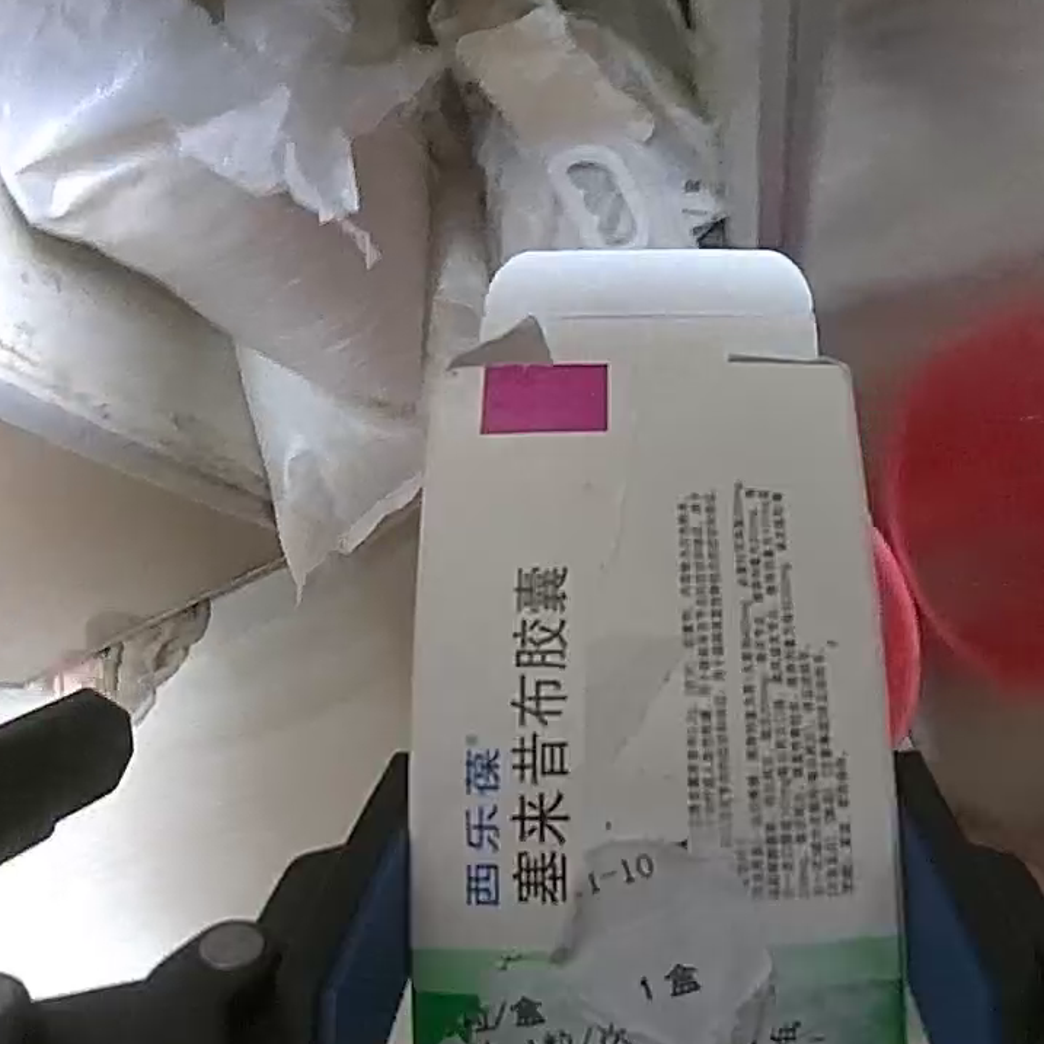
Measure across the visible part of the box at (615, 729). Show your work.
Physical span ~ 5.3 cm
Opposite edges: (414, 729), (884, 729)
Span in the image = 884 - 414 = 470 px
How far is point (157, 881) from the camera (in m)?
0.720
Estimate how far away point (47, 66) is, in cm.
25.1
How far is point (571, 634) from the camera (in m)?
0.101
